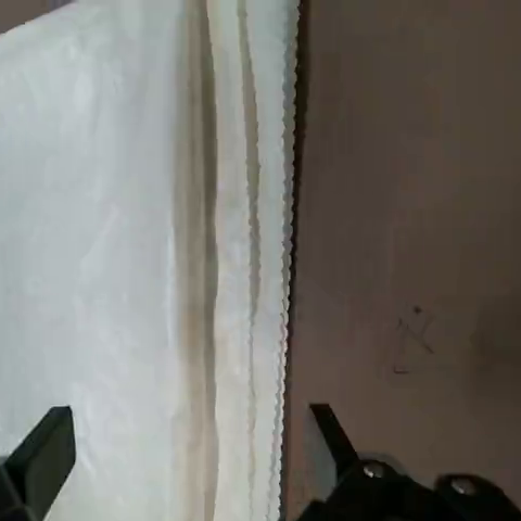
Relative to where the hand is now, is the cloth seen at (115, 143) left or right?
left
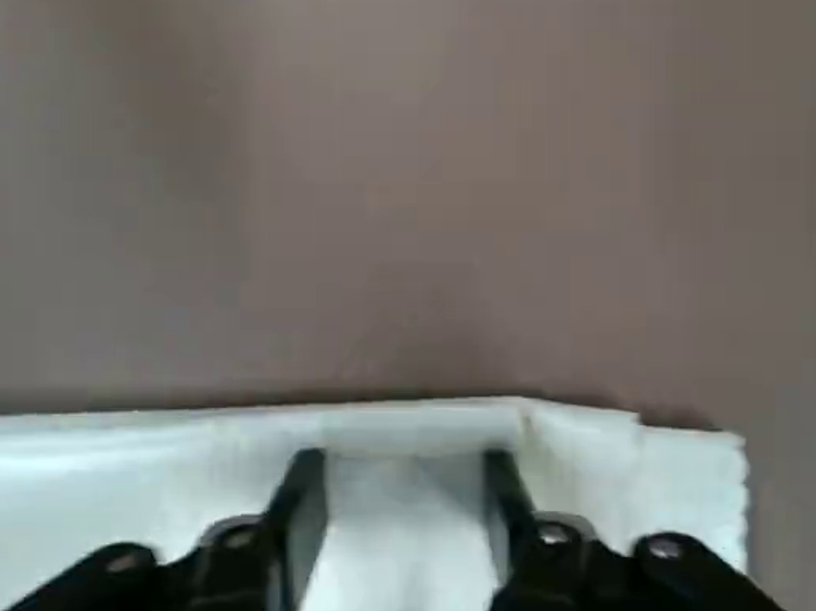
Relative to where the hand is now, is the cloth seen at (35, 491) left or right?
left
